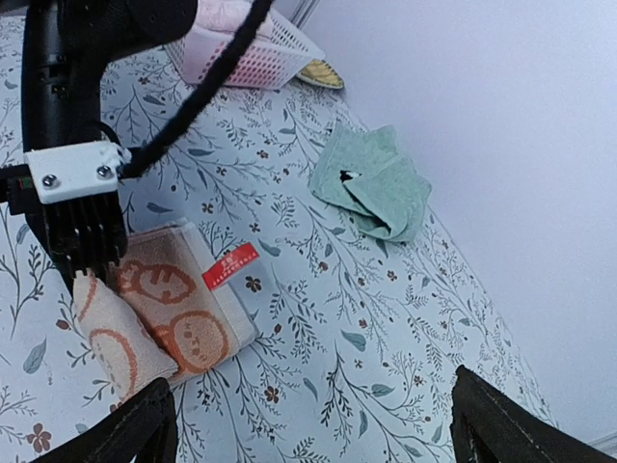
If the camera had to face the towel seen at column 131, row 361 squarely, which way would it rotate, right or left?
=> left
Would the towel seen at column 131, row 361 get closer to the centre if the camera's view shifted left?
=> yes
